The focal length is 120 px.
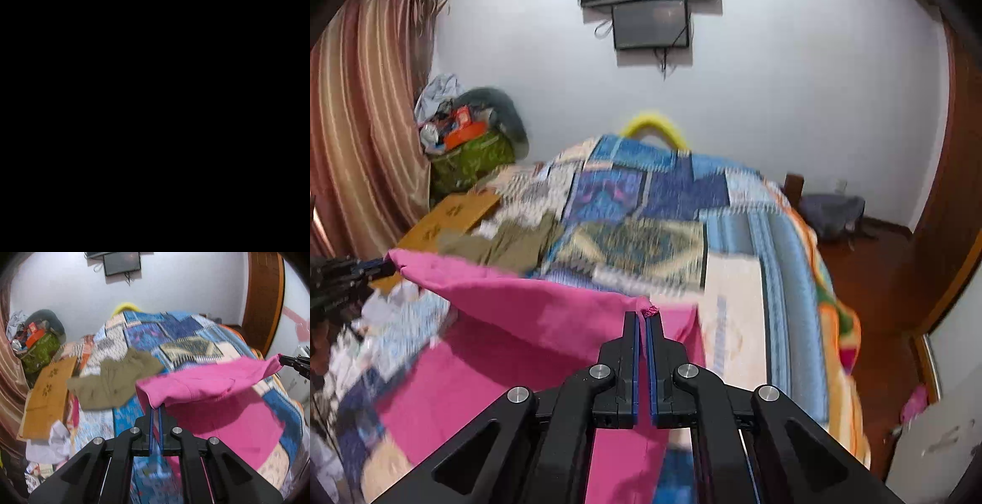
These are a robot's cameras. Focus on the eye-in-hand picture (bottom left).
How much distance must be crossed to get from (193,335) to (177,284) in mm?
1164

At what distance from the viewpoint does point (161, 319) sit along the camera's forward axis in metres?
0.683

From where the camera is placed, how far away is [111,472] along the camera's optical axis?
42 mm

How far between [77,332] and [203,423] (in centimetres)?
163.6

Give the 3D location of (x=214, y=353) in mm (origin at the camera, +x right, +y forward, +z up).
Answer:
(229, 413, 92)

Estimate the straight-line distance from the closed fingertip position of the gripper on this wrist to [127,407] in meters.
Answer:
0.228

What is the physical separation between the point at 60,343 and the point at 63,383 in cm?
125.4

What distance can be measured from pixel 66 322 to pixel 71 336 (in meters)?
0.215

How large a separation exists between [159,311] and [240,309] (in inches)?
65.93

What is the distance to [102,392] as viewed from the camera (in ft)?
1.202

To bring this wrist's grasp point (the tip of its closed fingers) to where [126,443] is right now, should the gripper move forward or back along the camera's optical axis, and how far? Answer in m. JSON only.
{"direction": "back", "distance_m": 0.067}

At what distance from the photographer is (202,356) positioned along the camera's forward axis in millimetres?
384

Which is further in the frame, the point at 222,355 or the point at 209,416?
the point at 222,355

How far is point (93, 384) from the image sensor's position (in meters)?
0.376

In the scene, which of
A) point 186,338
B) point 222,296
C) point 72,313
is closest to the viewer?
point 186,338

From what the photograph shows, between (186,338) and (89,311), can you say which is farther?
(89,311)

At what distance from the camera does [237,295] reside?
137.0 centimetres

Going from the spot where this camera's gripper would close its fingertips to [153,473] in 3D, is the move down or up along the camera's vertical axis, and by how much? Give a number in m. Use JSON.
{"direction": "down", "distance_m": 0.125}

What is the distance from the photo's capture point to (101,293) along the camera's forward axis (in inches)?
39.69

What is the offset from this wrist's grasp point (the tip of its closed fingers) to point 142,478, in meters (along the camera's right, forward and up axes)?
(-0.022, 0.017, -0.137)

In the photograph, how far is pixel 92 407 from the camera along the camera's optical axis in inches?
12.45

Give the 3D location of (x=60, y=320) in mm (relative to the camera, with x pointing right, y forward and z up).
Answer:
(-1187, 1014, 702)

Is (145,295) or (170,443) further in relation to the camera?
(145,295)

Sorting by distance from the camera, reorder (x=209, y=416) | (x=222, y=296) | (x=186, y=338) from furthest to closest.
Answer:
(x=222, y=296) → (x=186, y=338) → (x=209, y=416)

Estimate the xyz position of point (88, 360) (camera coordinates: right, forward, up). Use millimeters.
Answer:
(-326, 516, 81)

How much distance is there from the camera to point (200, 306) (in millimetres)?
1455

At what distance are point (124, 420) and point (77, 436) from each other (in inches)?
5.68
